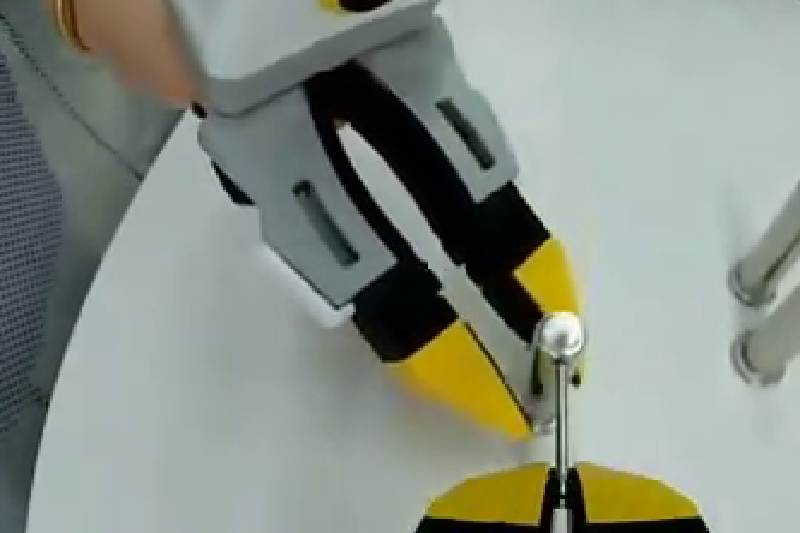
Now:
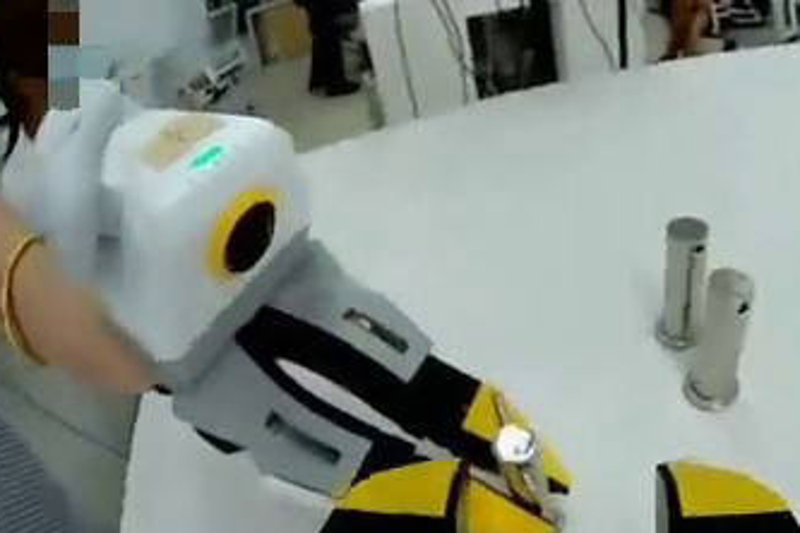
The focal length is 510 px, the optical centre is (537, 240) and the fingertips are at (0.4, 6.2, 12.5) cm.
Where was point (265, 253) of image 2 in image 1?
[386, 4]
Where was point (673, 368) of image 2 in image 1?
[732, 321]
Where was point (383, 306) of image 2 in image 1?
[482, 111]
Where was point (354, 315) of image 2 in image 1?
[448, 108]
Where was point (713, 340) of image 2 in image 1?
[787, 317]
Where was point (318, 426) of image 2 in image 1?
[347, 215]
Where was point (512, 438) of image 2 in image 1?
[565, 325]
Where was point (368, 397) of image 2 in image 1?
[423, 202]
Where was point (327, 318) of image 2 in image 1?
[419, 99]
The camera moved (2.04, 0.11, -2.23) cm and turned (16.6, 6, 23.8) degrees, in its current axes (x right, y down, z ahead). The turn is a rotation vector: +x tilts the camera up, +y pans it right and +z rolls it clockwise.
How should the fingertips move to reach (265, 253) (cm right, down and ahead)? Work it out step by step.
Match in image 1: (386, 4)
Lens distortion: too large to triangulate
Estimated depth ~ 13.2 cm
Right of the camera ~ -7.8 cm
Down from the camera ~ 0.4 cm
From the fingertips = (right, down, depth) - fingertips = (-7.8, 0.4, 13.2) - (0.4, 6.2, 12.5) = (-8.2, -5.8, 0.7) cm
Would the fingertips close on that exact spot? no
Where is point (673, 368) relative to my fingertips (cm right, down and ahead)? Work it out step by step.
Match in image 1: (732, 321)
Lens distortion: too large to triangulate
Estimated depth ~ 23.3 cm
Right of the camera ~ 6.5 cm
Down from the camera ~ 6.1 cm
From the fingertips = (right, down, depth) - fingertips = (6.5, 6.1, 23.3) - (0.4, 6.2, 12.5) = (6.1, -0.1, 10.8) cm
Would the fingertips close on that exact spot? no
